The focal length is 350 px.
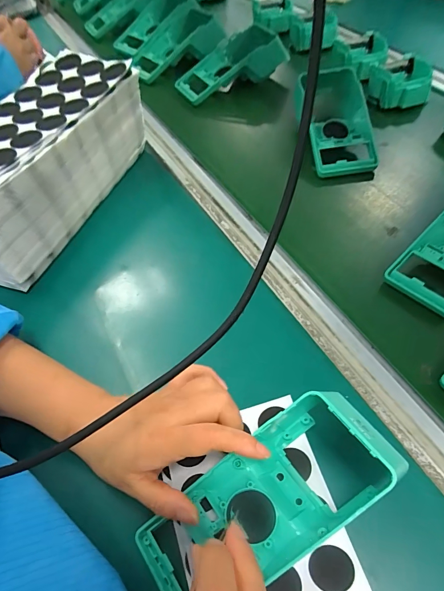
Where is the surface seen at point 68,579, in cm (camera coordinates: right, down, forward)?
(-9.0, 16.6, 16.5)

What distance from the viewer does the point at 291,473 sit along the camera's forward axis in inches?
9.56

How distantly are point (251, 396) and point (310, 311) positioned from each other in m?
0.117

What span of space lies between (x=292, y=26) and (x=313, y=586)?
96.3 cm

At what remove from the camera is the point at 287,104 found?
667 millimetres

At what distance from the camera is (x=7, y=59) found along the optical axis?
0.693m

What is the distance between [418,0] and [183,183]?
74.5 cm

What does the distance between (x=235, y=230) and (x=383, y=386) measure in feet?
0.824

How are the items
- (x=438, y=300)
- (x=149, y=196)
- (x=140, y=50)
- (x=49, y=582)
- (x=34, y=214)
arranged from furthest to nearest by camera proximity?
(x=140, y=50), (x=149, y=196), (x=34, y=214), (x=438, y=300), (x=49, y=582)

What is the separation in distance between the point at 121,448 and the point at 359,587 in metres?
0.186

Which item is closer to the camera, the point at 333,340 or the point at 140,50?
the point at 333,340

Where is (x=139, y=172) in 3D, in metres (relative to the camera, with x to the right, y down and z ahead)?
(-0.119, -0.156, 0.568)

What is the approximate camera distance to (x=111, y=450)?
220mm

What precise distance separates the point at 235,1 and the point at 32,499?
1183 millimetres

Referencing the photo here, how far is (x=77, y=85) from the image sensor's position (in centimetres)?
50.6

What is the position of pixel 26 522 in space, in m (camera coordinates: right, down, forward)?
(-0.121, 0.142, 0.184)

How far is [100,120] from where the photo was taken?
481mm

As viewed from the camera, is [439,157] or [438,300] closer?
[438,300]

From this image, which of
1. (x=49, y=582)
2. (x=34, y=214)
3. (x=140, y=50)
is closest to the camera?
(x=49, y=582)

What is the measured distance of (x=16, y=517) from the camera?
0.600 ft

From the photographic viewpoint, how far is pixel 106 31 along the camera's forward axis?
38.97 inches

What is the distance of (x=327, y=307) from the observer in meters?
0.368

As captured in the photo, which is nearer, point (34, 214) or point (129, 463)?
point (129, 463)
